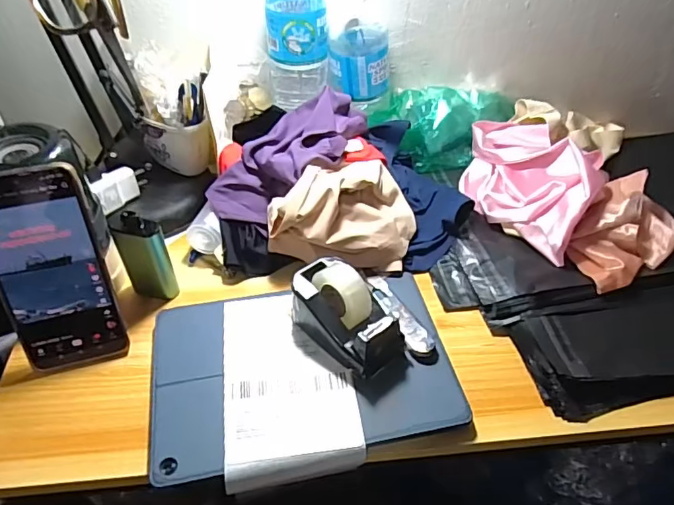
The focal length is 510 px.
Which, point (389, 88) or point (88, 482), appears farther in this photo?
point (389, 88)

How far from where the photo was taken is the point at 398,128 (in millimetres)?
562

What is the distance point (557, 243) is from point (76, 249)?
0.42 meters

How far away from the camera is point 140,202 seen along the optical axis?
54.0cm

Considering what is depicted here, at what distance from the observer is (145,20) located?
1.701 feet

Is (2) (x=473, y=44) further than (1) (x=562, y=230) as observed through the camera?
Yes

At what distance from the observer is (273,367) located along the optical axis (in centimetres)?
41.7

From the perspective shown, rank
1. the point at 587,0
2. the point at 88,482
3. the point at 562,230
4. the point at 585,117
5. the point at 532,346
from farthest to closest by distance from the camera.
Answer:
the point at 585,117, the point at 587,0, the point at 562,230, the point at 532,346, the point at 88,482

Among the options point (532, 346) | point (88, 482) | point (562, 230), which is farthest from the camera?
point (562, 230)

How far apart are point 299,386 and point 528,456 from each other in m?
0.30

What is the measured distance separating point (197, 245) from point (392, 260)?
0.647ft

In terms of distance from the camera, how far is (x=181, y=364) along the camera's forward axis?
16.43 inches

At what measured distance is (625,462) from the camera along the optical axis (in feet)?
1.65

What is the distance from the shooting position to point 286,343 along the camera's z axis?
0.44 m

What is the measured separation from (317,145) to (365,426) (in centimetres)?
26.7

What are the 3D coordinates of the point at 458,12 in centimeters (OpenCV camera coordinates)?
(13.0, -25.5, 54.9)

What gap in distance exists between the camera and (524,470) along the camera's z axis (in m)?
0.54

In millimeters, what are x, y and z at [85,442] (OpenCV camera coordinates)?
(-192, 145, 391)

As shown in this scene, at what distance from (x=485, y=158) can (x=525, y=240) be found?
0.361 ft

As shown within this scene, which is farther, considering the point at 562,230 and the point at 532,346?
the point at 562,230

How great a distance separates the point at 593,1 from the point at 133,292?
567 millimetres

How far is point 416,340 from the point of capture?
1.412 feet

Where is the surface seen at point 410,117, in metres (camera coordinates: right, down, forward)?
(0.082, -0.150, 0.573)
